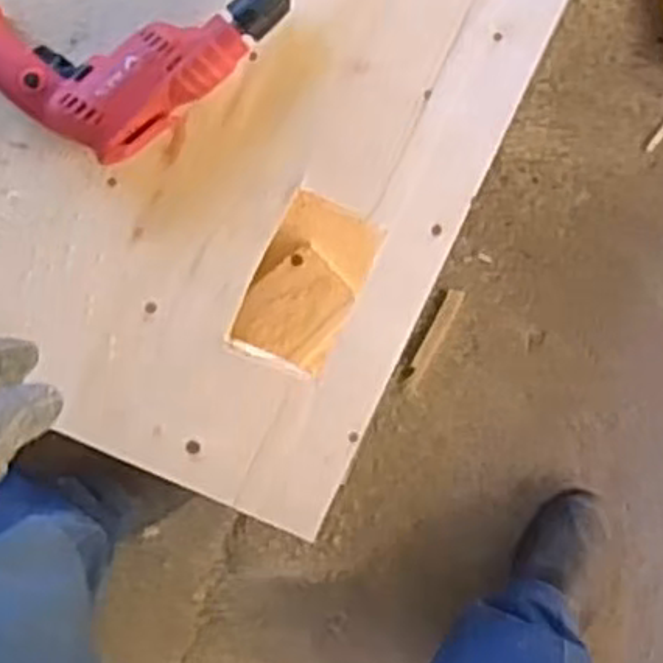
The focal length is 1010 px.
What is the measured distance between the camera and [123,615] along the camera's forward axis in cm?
122.1

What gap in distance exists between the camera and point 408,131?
920mm

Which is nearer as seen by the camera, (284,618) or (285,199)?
(285,199)

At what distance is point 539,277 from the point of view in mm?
1158

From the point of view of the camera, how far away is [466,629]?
3.692ft

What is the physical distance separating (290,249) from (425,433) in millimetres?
305

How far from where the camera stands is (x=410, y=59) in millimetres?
910

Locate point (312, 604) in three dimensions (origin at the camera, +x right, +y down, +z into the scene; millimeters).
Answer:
(-21, 317, 1221)

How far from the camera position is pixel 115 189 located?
937 mm

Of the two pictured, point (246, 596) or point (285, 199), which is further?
point (246, 596)

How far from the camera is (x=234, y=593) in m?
1.222

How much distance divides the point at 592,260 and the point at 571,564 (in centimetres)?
34.6

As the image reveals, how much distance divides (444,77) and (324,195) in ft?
0.513

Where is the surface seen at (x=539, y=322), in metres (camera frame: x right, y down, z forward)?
(0.243, -0.010, 1.169)

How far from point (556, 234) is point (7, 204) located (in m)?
0.597

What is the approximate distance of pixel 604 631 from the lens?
4.033 feet

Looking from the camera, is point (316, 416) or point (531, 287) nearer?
point (316, 416)

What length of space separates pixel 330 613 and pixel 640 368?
464 millimetres

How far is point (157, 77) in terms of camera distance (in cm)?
86.3

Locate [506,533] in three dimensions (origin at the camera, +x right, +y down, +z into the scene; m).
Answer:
(0.207, 0.235, 1.206)

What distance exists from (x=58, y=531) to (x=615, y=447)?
65.9 cm
